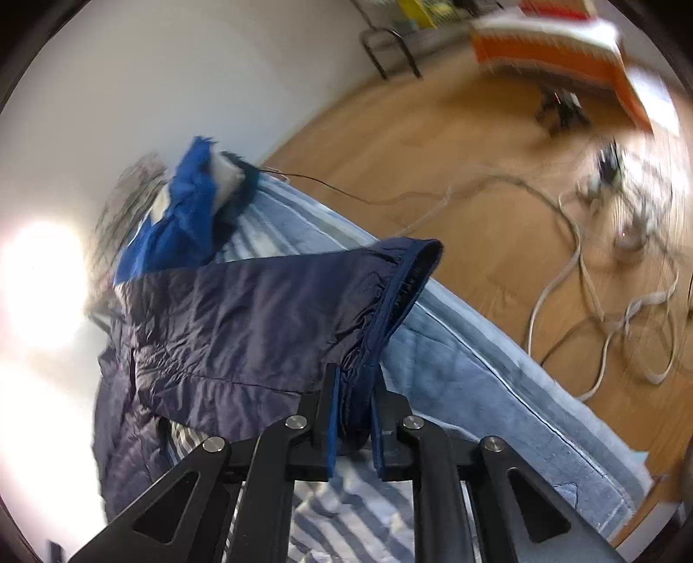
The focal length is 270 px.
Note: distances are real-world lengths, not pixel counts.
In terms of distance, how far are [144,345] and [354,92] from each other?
193.6 centimetres

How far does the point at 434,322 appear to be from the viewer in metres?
0.169

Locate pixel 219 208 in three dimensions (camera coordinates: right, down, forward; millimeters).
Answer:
(-195, -138, 363)

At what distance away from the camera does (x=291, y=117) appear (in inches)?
55.12

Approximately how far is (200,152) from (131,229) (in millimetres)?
875

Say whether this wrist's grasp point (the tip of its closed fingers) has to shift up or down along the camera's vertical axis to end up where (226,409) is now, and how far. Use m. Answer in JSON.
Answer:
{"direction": "down", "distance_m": 0.039}

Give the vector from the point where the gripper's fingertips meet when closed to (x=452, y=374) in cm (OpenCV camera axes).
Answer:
(6.4, 1.0, 2.0)

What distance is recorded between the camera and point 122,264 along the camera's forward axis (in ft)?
1.266

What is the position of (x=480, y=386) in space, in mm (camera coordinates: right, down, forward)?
(80, 52, 137)

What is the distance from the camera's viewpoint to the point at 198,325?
19.3 centimetres

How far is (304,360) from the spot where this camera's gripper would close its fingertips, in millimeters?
32

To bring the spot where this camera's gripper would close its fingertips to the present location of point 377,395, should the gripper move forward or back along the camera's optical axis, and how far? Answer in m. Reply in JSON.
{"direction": "back", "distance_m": 0.041}

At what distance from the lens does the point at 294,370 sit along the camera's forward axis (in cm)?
14.9

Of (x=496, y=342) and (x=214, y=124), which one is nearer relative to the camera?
(x=496, y=342)

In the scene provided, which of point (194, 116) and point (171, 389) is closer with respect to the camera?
point (171, 389)

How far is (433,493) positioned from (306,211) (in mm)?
300

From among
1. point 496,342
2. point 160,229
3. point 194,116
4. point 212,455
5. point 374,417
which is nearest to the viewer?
point 212,455

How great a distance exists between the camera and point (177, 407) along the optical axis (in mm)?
166

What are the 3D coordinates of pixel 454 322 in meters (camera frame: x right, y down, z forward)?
(0.070, 0.016, 0.162)

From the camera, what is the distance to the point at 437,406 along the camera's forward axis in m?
0.145

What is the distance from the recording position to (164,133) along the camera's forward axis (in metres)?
1.045

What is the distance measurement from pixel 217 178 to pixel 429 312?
35.4 cm

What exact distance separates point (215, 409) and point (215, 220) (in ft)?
1.031

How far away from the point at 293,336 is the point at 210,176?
32.5cm

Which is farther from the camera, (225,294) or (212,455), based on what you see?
(225,294)

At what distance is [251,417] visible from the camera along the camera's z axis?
14.8cm

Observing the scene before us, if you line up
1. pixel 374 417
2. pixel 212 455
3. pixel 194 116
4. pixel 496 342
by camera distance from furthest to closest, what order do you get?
pixel 194 116 → pixel 496 342 → pixel 374 417 → pixel 212 455
